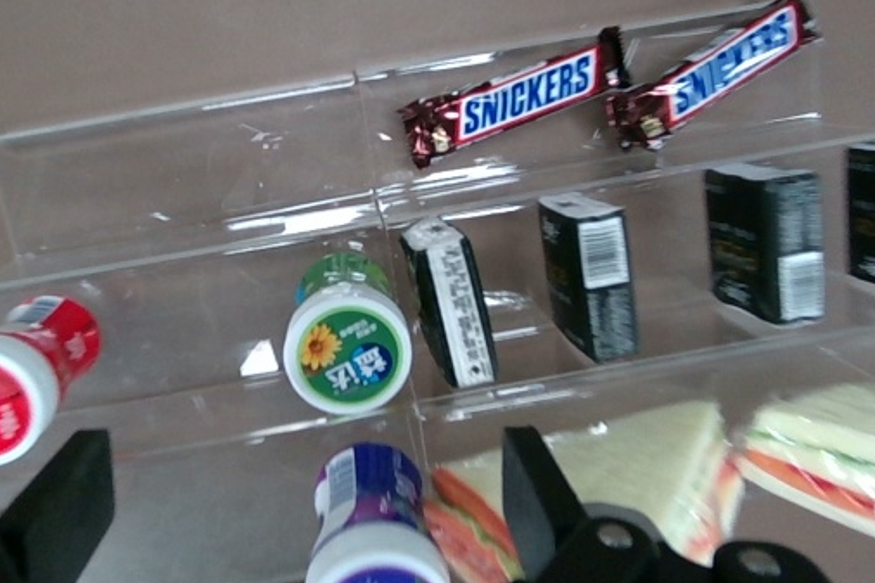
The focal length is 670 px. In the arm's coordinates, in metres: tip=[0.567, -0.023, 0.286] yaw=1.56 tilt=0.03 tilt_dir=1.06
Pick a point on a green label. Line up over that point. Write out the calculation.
Green label: pixel (348, 346)
Where the gripper would land: (326, 285)
Error right in the picture ≈ 0.008 m
Error up in the picture ≈ -0.026 m
Picture right, in the arm's axes = (cos(yaw), sin(yaw)) = (cos(1.56), sin(1.56)) = (0.011, 1.000)
Picture up, in the arm's axes = (-sin(yaw), cos(yaw)) = (-1.000, 0.011)
Move = error right × picture right + error up × picture up = 0.008 × (0.011, 1.000) + (-0.026) × (-1.000, 0.011) = (0.026, 0.008) m
Goal = tip + move = (0.567, -0.023) + (0.026, 0.008) = (0.593, -0.015) m
Length of the move = √(0.026² + 0.008²) = 0.027 m
Lined up already (within 0.02 m)? 0.027 ≥ 0.02, so no
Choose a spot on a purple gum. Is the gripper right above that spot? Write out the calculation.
Purple gum: pixel (374, 559)
Where the gripper would land: (326, 285)
Error right in the picture ≈ 0.016 m
Error up in the picture ≈ -0.083 m
Picture right, in the arm's axes = (cos(yaw), sin(yaw)) = (cos(1.56), sin(1.56)) = (0.011, 1.000)
Picture up, in the arm's axes = (-sin(yaw), cos(yaw)) = (-1.000, 0.011)
Move = error right × picture right + error up × picture up = 0.016 × (0.011, 1.000) + (-0.083) × (-1.000, 0.011) = (0.083, 0.015) m
Goal = tip + move = (0.567, -0.023) + (0.083, 0.015) = (0.650, -0.008) m
Length of the move = √(0.083² + 0.015²) = 0.084 m
Lined up (within 0.02 m)? 0.084 ≥ 0.02, so no
